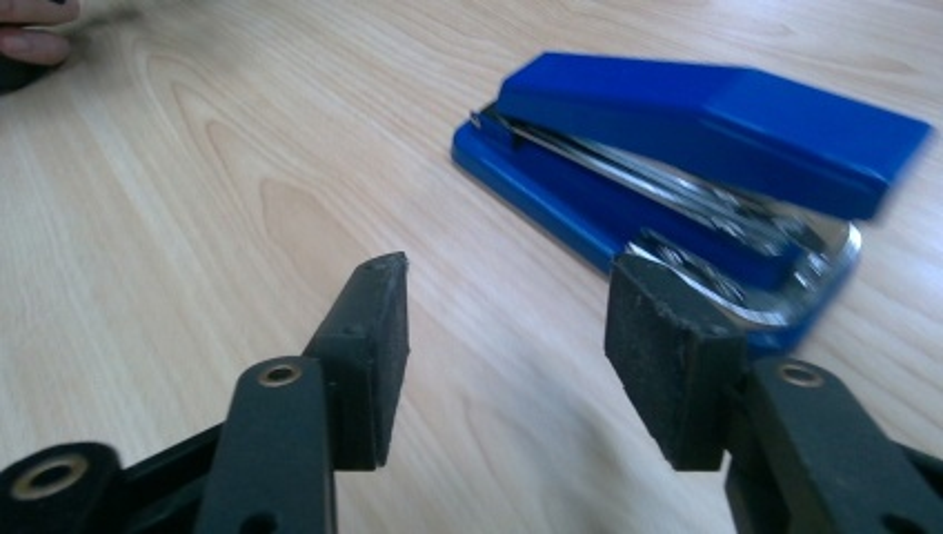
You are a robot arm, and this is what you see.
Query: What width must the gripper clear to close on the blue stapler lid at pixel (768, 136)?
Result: 2.9 centimetres
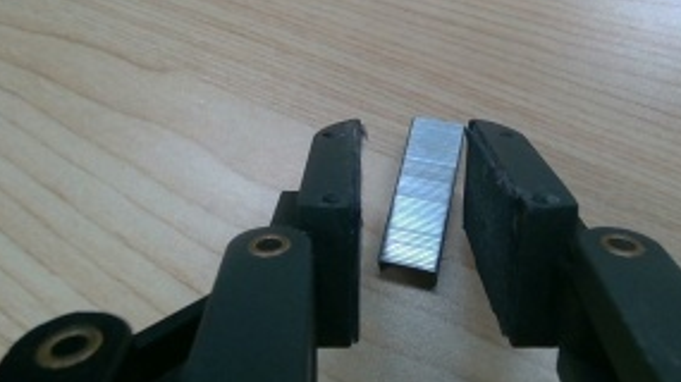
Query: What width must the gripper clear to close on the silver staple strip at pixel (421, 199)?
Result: 1.2 centimetres
